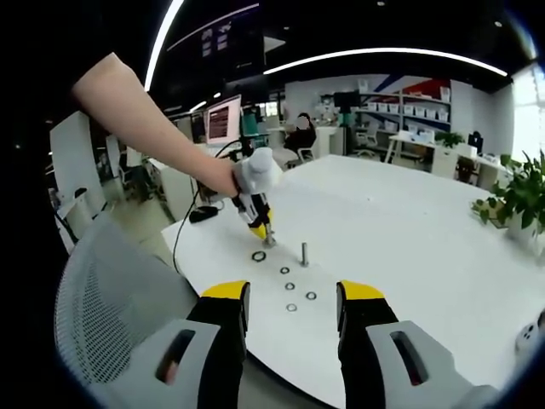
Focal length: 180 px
Find a stud. Give the pixel, then the depth in centimeters.

303,252, 35 cm

Locate any washers with one point.

290,286

Checking: how far is point 144,215 from my camera right now? Roughly is fine.

I'd say 224 cm.

